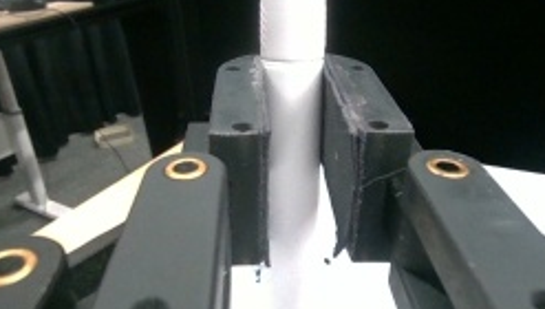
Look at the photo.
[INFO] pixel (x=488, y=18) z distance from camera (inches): 33.6
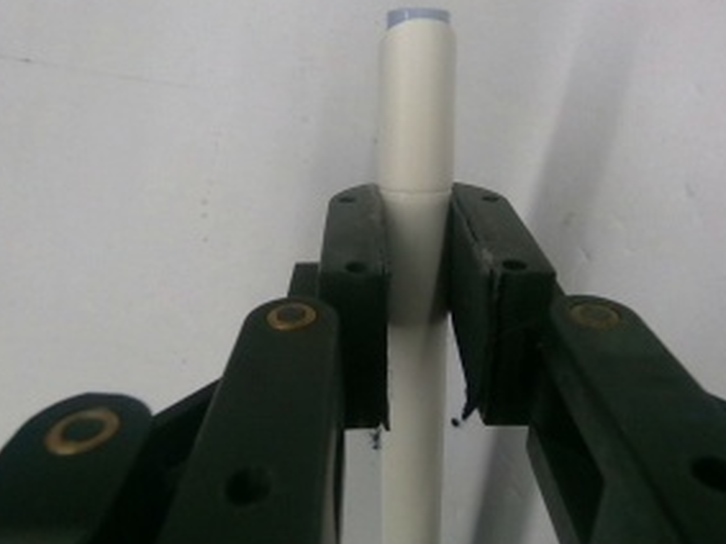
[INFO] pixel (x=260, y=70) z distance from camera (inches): 6.5
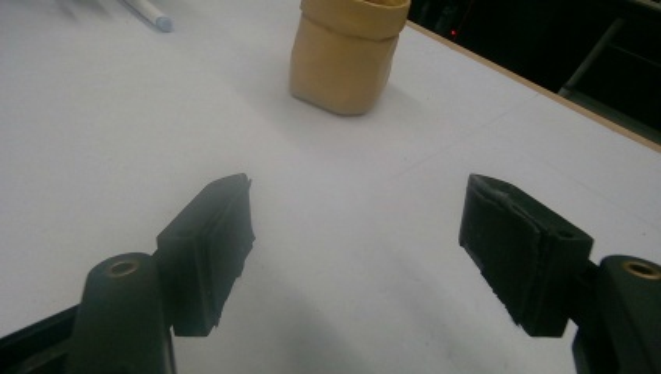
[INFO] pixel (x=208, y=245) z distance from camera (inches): 2.7
